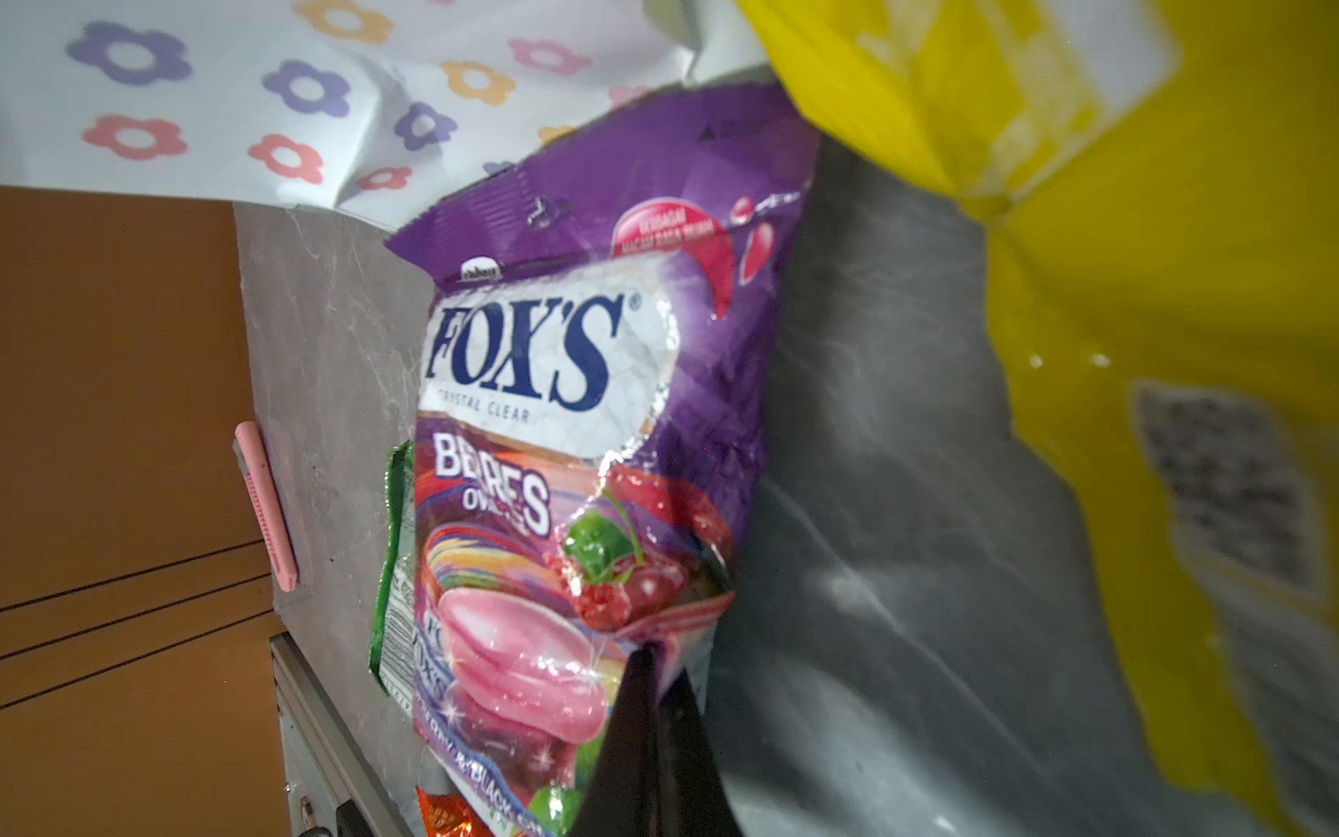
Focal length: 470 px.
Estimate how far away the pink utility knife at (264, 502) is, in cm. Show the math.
Actual span ≈ 14.4 cm
Edge pixels: (242, 423), (289, 591)
Span in the image = √((289 − 242)² + (591 − 423)²) = 174 px
Depth = focal length × actual span ÷ span in the image = 470 × 14.4 ÷ 174 = 38.9 cm
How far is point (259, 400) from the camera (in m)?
0.404
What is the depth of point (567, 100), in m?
0.093
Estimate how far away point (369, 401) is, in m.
0.242
